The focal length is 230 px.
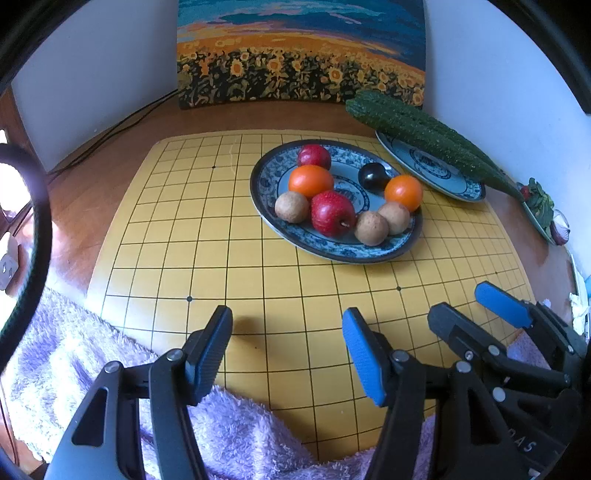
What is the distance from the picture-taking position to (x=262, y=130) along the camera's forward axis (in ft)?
0.821

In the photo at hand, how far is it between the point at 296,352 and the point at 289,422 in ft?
0.138

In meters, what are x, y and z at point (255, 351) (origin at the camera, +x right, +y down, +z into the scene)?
(-0.017, 0.056, 0.118)

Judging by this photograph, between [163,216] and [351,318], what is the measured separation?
0.159 metres

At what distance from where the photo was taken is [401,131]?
21.5cm

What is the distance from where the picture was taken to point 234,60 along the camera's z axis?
0.870ft

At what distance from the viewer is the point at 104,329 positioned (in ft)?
0.336

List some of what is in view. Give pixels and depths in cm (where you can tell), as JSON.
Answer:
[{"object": "dark plum", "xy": [372, 176], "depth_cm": 17.7}, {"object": "blue-patterned oval plate", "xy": [266, 185], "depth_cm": 17.9}, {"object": "purple towel", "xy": [74, 366]}, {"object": "sunflower painting", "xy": [299, 52]}]

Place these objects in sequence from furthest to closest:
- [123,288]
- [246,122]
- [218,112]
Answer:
[218,112] → [246,122] → [123,288]

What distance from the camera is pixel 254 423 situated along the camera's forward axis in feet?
0.292

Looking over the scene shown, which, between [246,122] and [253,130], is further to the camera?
[246,122]

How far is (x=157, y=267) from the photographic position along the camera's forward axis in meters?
0.140

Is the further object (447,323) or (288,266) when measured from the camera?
(288,266)

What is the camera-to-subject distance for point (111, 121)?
0.280 metres

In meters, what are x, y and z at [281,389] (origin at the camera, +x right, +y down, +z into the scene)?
(-0.002, 0.075, 0.106)

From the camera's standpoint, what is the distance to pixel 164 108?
1.024 feet

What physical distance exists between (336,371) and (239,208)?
0.137 m

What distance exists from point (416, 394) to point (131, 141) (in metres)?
0.393
